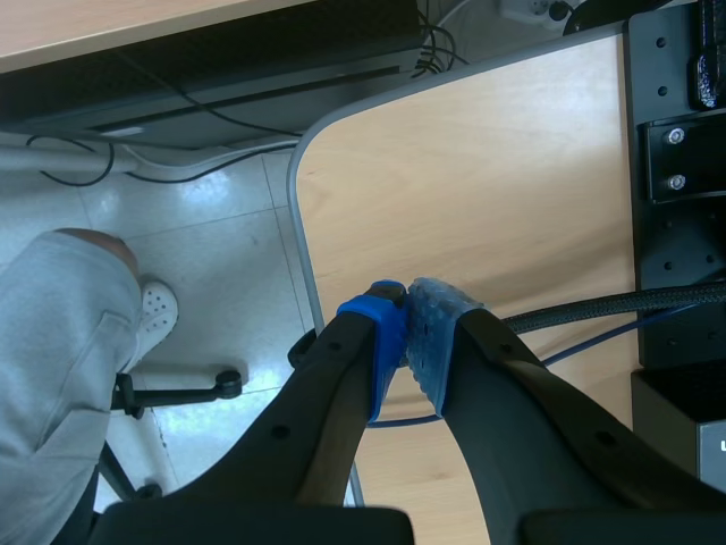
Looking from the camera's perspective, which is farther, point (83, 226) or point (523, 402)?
point (83, 226)

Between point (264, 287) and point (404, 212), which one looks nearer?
point (404, 212)

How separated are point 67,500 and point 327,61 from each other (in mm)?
713

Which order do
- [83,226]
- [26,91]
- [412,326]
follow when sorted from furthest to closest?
1. [83,226]
2. [26,91]
3. [412,326]

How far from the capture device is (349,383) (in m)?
0.085

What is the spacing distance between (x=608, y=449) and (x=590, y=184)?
0.300m

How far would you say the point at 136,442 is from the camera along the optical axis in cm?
123.3

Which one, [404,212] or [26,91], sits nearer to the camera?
[404,212]

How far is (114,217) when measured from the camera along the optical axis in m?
1.122

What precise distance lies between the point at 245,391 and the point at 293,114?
0.775 meters

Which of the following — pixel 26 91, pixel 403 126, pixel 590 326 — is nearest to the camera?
pixel 403 126

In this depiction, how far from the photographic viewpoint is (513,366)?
82 mm

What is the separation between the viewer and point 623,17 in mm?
322

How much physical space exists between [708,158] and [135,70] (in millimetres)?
527

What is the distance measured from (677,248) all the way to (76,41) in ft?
1.513

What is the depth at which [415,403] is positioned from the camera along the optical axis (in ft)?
1.173

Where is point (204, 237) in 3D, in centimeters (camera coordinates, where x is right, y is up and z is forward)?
(-40.6, 11.0, 112.2)

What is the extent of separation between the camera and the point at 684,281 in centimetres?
32.3

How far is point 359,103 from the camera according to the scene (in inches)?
12.24

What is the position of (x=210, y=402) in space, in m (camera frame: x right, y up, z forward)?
(-0.419, -0.326, 1.199)

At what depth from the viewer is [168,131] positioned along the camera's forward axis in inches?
27.43

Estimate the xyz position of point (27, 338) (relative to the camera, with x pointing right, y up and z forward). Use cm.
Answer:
(-43.3, -7.3, 56.5)

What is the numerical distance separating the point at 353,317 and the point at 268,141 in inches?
41.00
